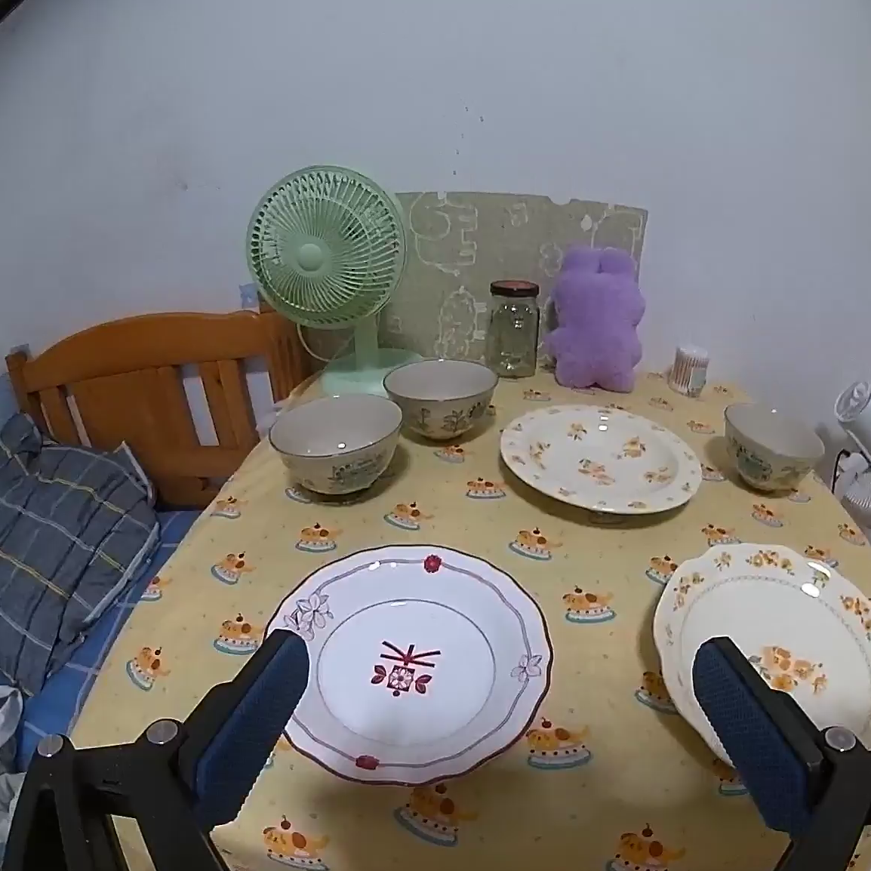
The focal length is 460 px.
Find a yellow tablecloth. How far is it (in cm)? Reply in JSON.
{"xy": [464, 827], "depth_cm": 20.0}
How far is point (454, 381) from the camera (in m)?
0.54
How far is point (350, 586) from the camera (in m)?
0.31
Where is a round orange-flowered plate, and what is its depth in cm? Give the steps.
Location: (600, 461)
Edge pixels: (500, 440), (701, 477)
Span in pixels = sqrt((701 - 500)^2 + (477 - 440)^2) = 204 px
Physical span ≈ 20.5 cm
Distance from the camera = focal length * physical span / span in pixels = 460 * 20.5 / 204 = 46.2 cm
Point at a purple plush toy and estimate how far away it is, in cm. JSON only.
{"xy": [596, 318], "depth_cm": 61.4}
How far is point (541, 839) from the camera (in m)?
0.20
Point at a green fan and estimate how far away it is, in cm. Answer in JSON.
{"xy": [328, 269], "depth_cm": 46.2}
